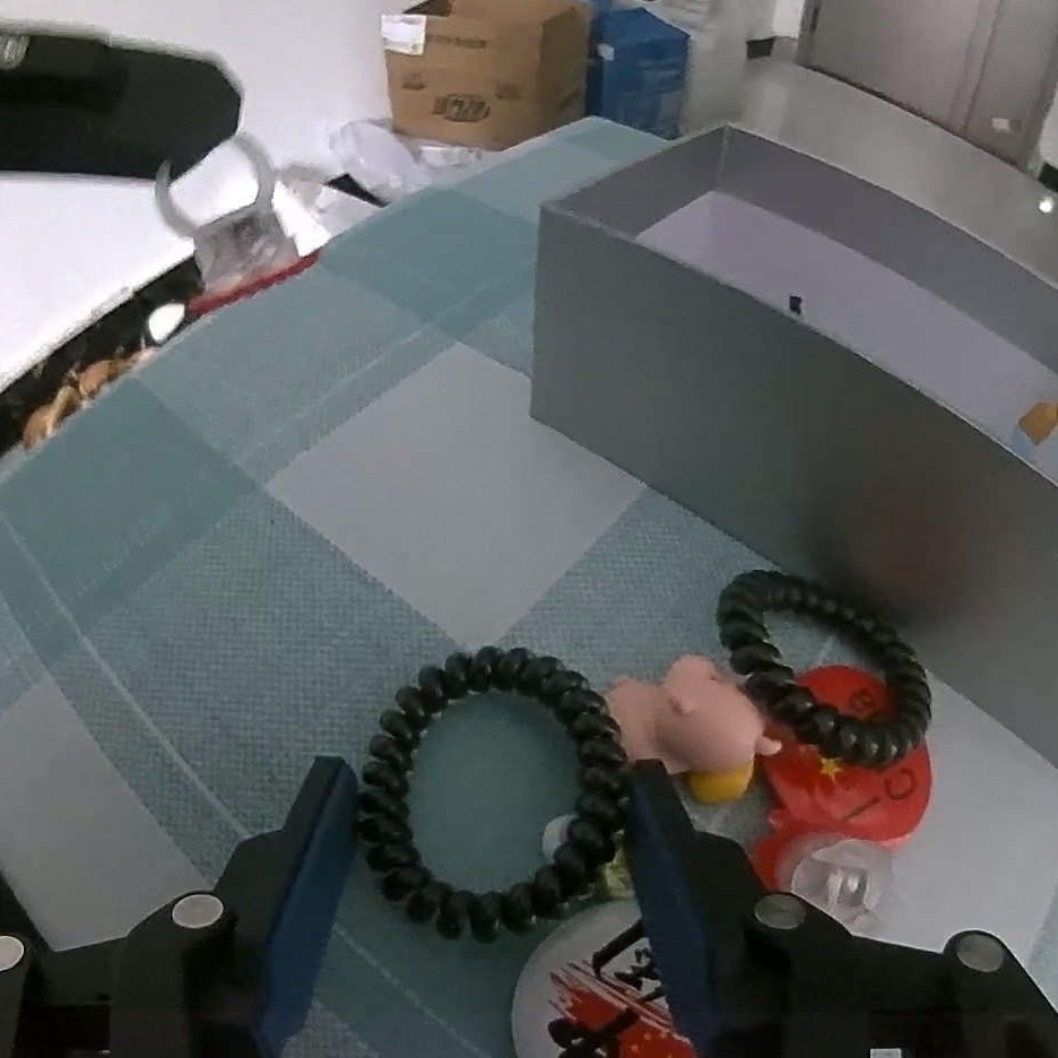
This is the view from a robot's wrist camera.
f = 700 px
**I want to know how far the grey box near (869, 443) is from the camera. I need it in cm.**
11.6 cm.

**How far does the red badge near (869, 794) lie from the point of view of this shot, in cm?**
12.1 cm.

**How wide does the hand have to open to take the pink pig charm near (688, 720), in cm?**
2.5 cm.

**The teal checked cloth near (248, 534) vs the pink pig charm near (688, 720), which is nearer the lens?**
The pink pig charm.

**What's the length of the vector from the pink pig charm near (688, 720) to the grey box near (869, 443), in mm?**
63 mm.

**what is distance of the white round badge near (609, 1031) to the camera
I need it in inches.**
3.9 in.

